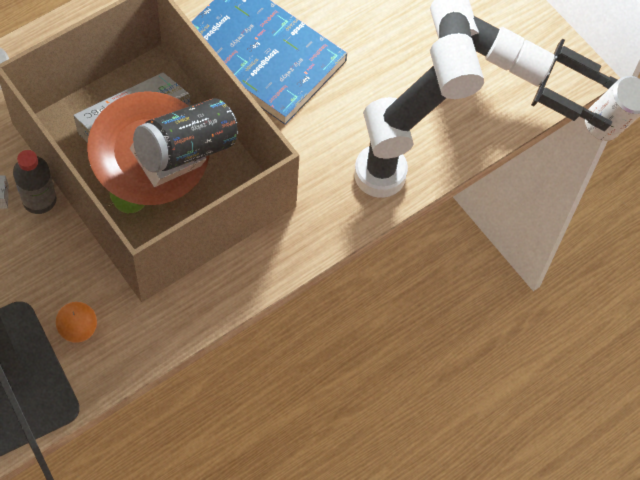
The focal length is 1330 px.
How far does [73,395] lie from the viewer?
2.015m

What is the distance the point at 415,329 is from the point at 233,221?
41.80 inches

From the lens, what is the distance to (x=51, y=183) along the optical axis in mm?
2119

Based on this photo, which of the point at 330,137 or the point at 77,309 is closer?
the point at 77,309

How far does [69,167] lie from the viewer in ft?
6.588

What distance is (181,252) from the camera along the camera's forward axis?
2.045 m

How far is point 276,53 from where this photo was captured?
90.12 inches

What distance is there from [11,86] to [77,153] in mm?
188

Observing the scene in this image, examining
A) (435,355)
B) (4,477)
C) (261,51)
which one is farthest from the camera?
(435,355)

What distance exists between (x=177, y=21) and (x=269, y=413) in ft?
3.531

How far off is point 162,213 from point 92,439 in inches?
35.63

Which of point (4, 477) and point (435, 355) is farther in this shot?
point (435, 355)

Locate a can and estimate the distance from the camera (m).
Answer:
[617, 108], 2.120 m

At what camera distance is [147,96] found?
2149 millimetres

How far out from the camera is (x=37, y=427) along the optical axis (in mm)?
1990

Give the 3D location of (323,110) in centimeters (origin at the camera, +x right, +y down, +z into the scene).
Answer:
(0.6, -22.1, 227.3)

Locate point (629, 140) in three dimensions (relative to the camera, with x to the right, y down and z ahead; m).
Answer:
(0.767, -0.247, 3.302)

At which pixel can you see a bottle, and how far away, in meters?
(34, 183), 2.076 meters

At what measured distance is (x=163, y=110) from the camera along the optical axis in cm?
215.2
